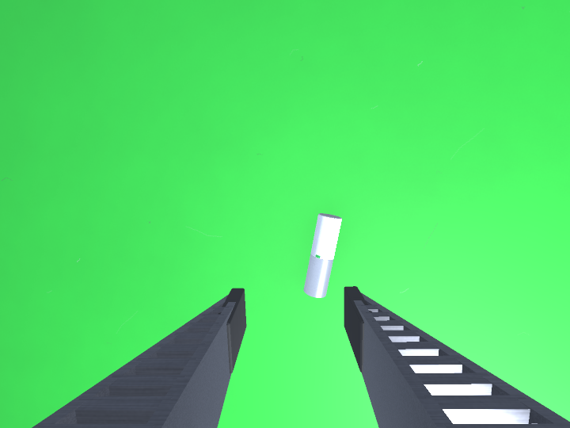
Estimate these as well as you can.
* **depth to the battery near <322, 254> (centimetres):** 15
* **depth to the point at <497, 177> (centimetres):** 15
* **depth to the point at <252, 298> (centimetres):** 17
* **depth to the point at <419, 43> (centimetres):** 14
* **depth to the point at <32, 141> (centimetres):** 16
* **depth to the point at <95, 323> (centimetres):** 18
